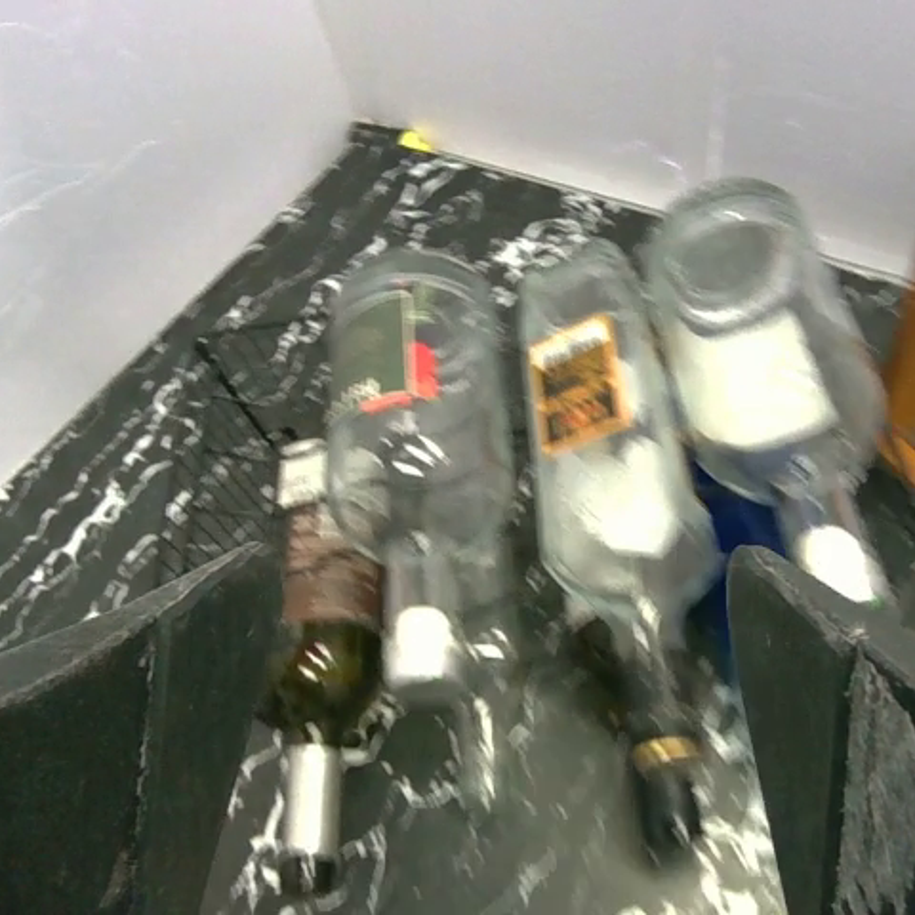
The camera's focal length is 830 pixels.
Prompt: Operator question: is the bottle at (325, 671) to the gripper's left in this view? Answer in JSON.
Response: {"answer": true}

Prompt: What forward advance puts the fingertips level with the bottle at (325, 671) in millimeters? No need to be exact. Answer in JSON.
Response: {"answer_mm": 122}

